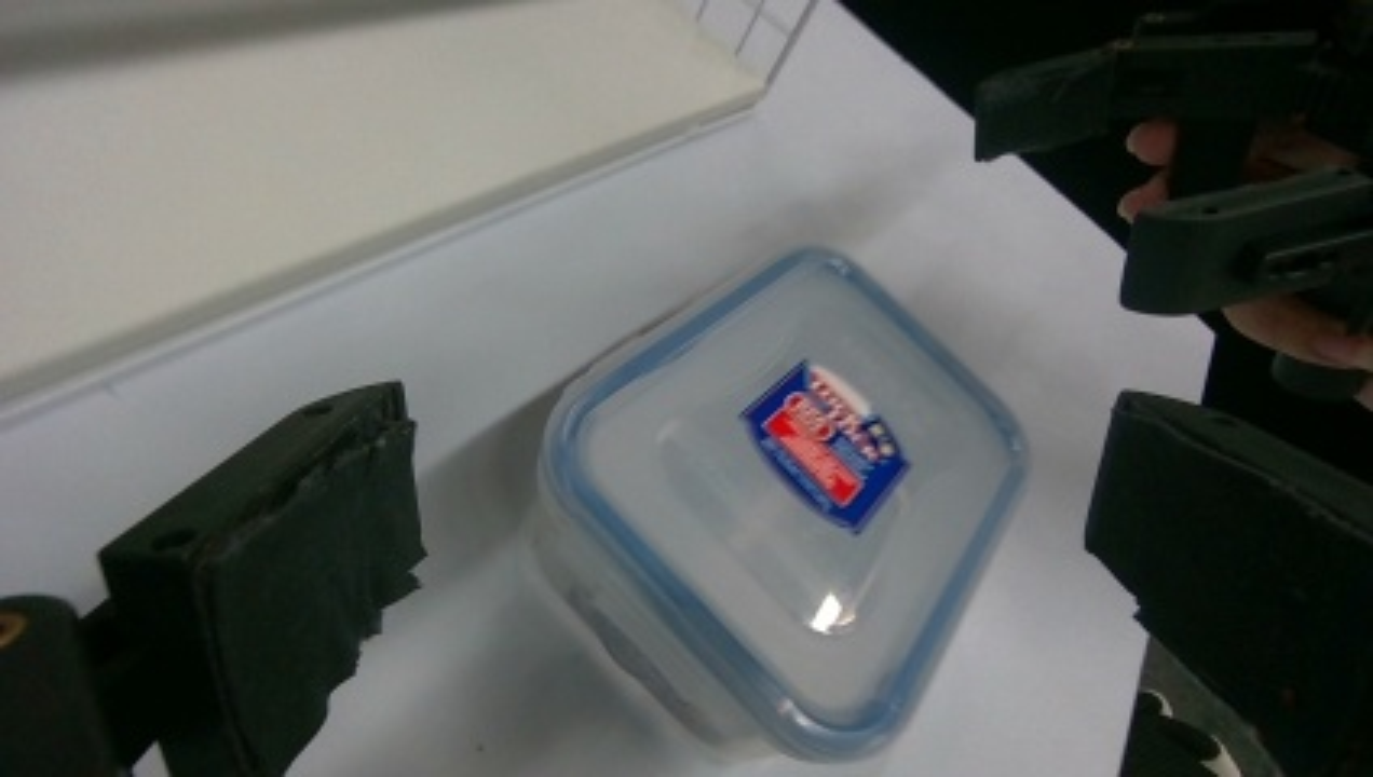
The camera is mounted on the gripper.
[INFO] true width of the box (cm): 9
